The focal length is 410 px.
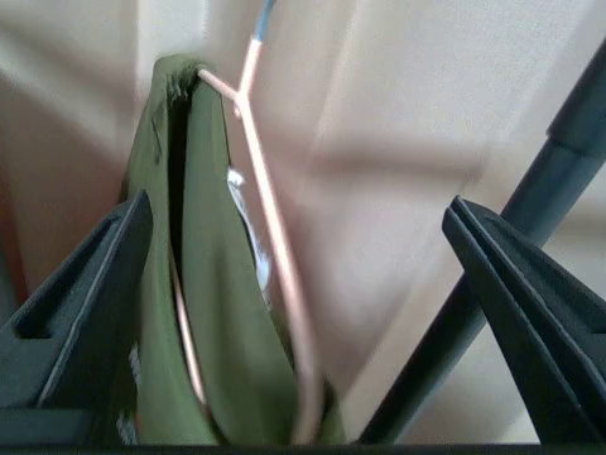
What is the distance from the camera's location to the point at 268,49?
0.351 m

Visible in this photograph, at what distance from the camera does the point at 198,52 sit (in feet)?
1.159

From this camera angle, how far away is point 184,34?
345mm

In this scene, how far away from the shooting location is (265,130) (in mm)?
391

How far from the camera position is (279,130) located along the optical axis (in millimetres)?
390
